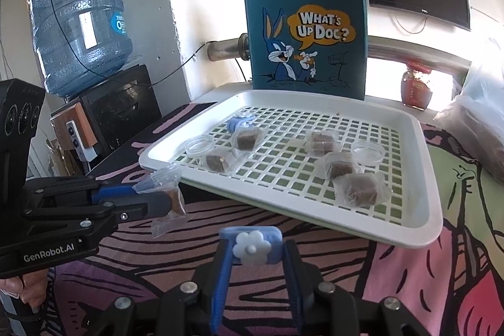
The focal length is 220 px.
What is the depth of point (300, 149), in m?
0.254
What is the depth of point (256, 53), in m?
0.426
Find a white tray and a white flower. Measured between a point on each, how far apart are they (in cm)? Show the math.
White tray: pixel (277, 179), depth ≈ 21.4 cm
White flower: pixel (251, 247), depth ≈ 12.0 cm
Offset across the image ≈ 4.7 cm
Depth offset = 21.4 - 12.0 = 9.4 cm
Straight-line distance = √(offset across the image² + depth offset²) = √(4.7² + 9.4²) = 10.5 cm
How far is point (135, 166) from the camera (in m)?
0.292
